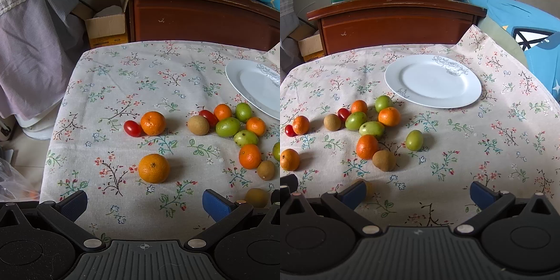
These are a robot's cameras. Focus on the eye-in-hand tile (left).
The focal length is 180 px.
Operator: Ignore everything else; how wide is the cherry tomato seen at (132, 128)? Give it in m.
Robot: Around 0.019 meters, I'd say.
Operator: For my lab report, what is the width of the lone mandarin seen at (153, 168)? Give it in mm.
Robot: Probably around 35 millimeters.
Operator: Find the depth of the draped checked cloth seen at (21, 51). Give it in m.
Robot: It's roughly 0.364 meters from the lens.
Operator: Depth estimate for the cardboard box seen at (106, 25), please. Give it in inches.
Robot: I'd say 17.4 inches.
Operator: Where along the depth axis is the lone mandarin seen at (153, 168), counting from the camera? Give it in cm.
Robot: It's about 18.8 centimeters away.
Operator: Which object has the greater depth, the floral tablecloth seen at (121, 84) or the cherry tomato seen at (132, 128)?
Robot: The floral tablecloth is deeper.
